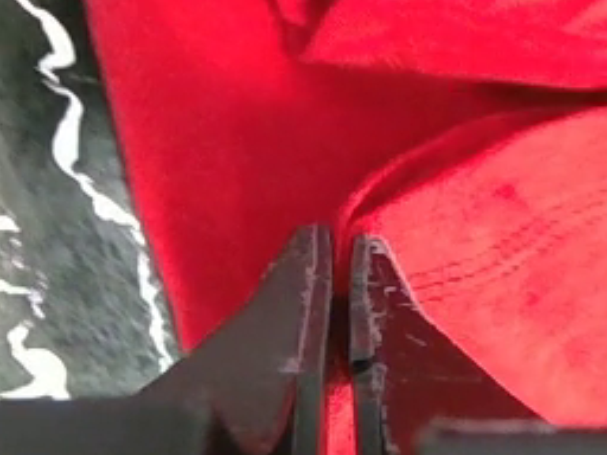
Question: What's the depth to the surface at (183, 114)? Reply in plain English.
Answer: I'd say 176 millimetres.

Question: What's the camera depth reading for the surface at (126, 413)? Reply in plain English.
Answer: Estimated at 36 millimetres.

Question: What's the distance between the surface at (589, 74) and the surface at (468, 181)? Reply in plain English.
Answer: Around 40 millimetres, point to point.

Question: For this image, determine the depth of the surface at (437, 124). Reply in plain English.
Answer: Estimated at 189 millimetres.

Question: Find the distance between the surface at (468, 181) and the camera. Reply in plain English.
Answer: I'd say 169 millimetres.

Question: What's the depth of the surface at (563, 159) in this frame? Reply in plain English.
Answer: It's about 176 millimetres away.

